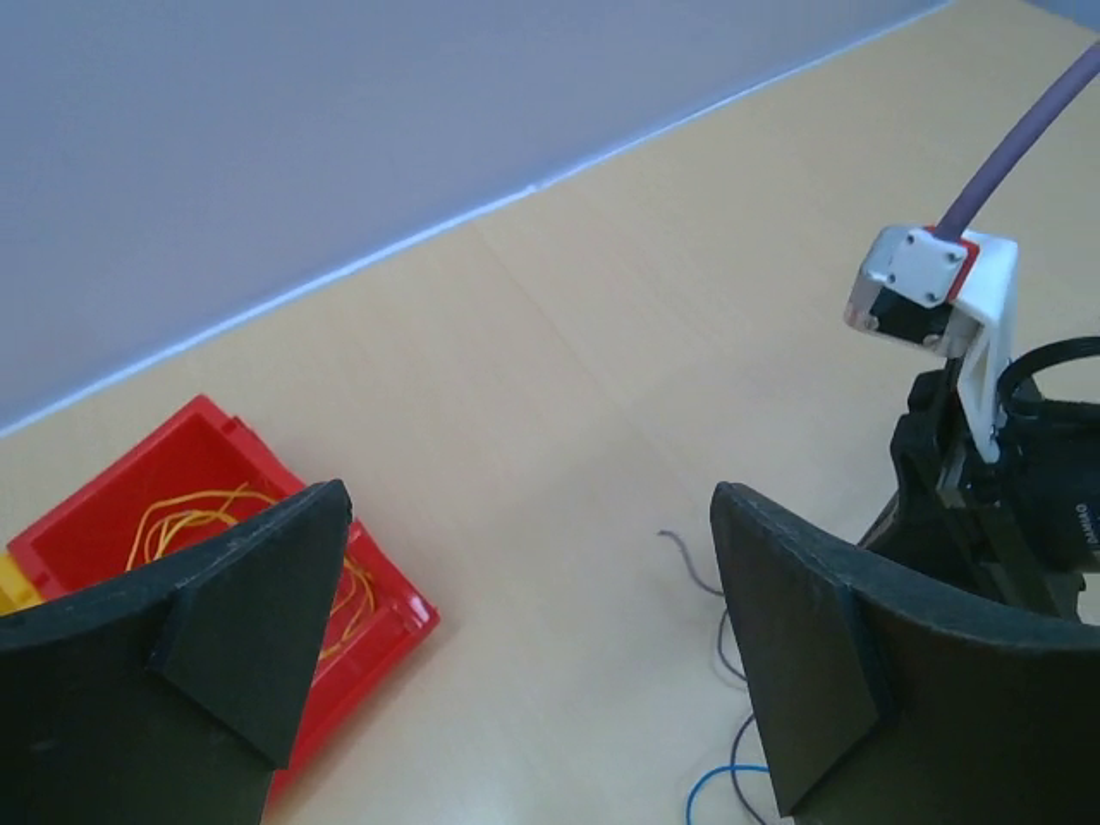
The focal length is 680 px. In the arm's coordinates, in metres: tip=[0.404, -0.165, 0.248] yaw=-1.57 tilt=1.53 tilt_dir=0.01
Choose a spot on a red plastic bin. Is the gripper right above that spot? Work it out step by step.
Red plastic bin: pixel (78, 545)
Going straight down, the gripper lands at: (595, 730)
Gap right in the image ≈ -0.268 m
Gap up in the image ≈ 0.082 m
Image right, in the arm's axes = (cos(yaw), sin(yaw)) = (cos(-1.57), sin(-1.57)) = (0.001, -1.000)
Image up, in the arm's axes = (-sin(yaw), cos(yaw)) = (1.000, 0.001)
Move = gap right × image right + gap up × image up = -0.268 × (0.001, -1.000) + 0.082 × (1.000, 0.001) = (0.082, 0.268) m
Goal = tip + move = (0.404, -0.165) + (0.082, 0.268) = (0.486, 0.103) m
Distance to move = √(0.082² + 0.268²) = 0.280 m
Lined up (within 0.02 m)? 0.280 ≥ 0.02, so no
